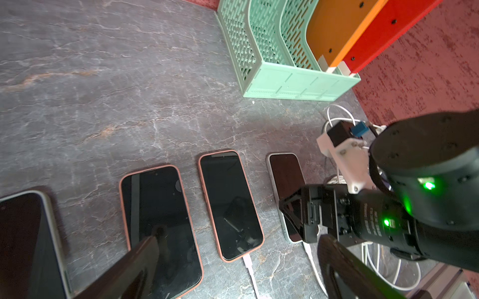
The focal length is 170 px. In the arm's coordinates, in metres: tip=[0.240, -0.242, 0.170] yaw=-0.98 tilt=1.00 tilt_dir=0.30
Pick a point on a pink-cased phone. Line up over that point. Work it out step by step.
Pink-cased phone: pixel (229, 204)
Spot straight below the gripper: (189, 241)
Gap right in the image ≈ 0.056 m
Gap up in the image ≈ 0.047 m
Image right, in the arm's axes = (cos(yaw), sin(yaw)) = (cos(-0.98), sin(-0.98)) = (0.557, -0.830)
Image up, in the arm's axes = (-sin(yaw), cos(yaw)) = (0.830, 0.557)
Move = gap right · image right + gap up · image up = 0.056 · (0.557, -0.830) + 0.047 · (0.830, 0.557) = (0.070, -0.020) m
New position = tip + move = (0.240, -0.242) + (0.070, -0.020) = (0.310, -0.262) m
Distance to move = √(0.070² + (-0.020)²) = 0.073 m
Lined up to begin with (within 0.02 m)? 0.073 ≥ 0.02, so no
